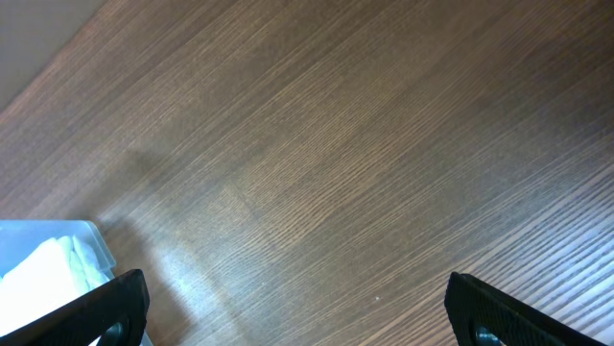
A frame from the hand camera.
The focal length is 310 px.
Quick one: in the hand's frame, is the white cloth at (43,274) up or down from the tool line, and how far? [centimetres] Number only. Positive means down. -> 15.9
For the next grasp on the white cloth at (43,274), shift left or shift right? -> left
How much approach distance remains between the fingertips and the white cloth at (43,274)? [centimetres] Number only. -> 17.3
